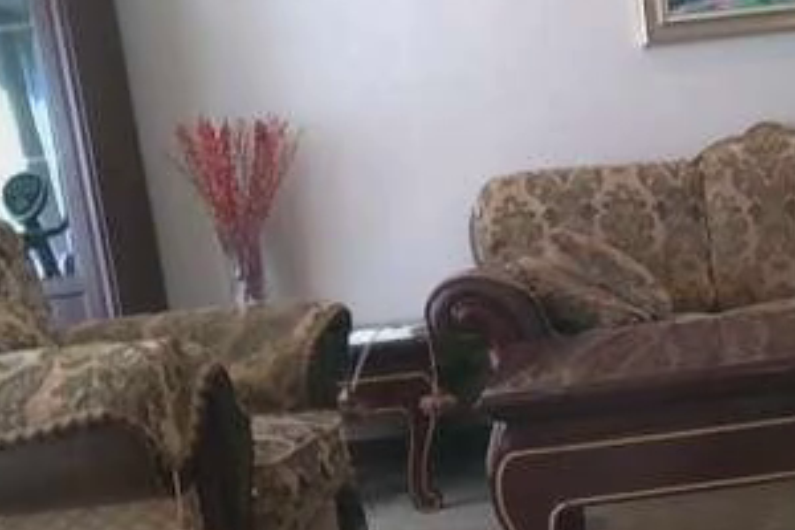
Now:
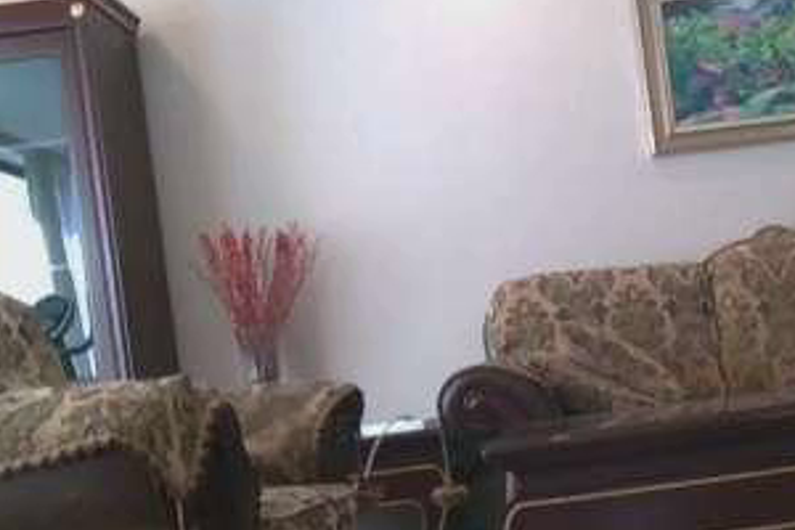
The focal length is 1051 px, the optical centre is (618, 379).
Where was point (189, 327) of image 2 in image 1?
[168, 219]
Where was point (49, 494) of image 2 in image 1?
[44, 464]
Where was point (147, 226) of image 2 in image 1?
[120, 115]
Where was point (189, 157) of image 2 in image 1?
[161, 40]
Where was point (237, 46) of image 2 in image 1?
out of view
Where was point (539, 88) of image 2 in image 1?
out of view
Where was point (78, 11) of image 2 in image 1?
out of view
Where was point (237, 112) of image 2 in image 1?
out of view
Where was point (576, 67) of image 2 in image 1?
out of view
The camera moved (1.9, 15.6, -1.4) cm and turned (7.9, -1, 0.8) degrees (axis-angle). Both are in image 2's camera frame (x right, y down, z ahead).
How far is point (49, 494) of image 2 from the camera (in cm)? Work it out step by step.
In image 1: (44, 464)
Lens distortion: small
Corrected for the turn = (44, 464) rotated by (-7.9, 1, -0.8) degrees = (58, 619)
Parallax in y = 619 - 494 = 125 px
Pixels from centre = 619 - 379 = 240 px
Depth = (focal length * move down - pixels from centre * move ahead) / parallax = (1051 * 15.6 - 240 * (-1.4)) / 125 = (16395.6 - (-336)) / 125 = 16731.6 / 125 = 133.9 cm
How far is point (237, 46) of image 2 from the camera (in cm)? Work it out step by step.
In image 1: out of view, so can't triangulate
Estimated depth ~ 379.0 cm
